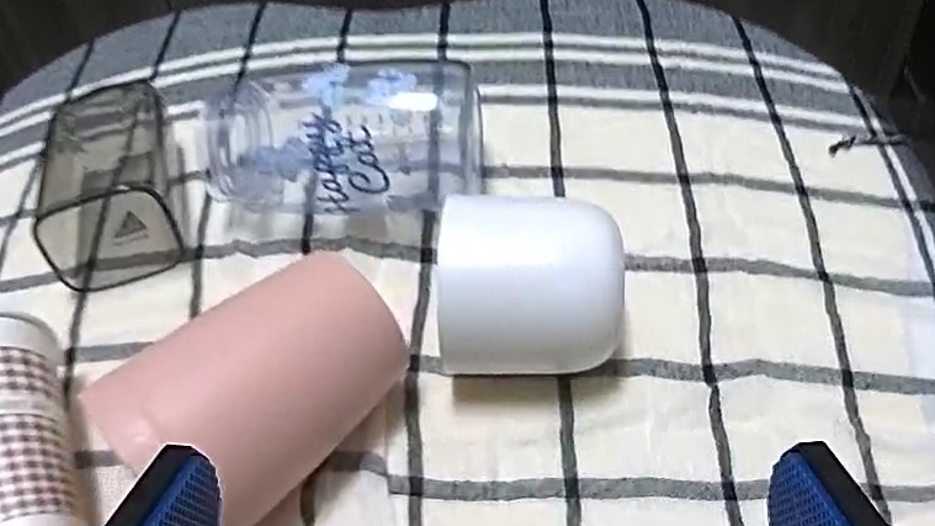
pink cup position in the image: (249,386)
